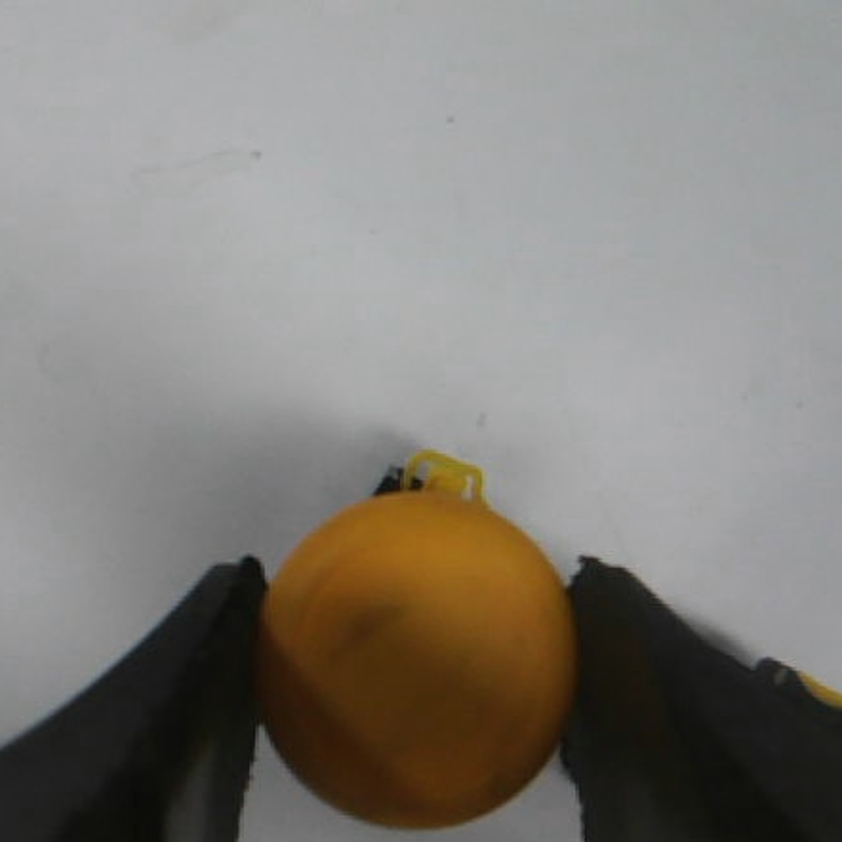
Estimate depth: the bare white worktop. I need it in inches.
7 inches
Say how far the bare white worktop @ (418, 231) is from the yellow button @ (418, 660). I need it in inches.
4 inches
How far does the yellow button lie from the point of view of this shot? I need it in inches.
4 inches
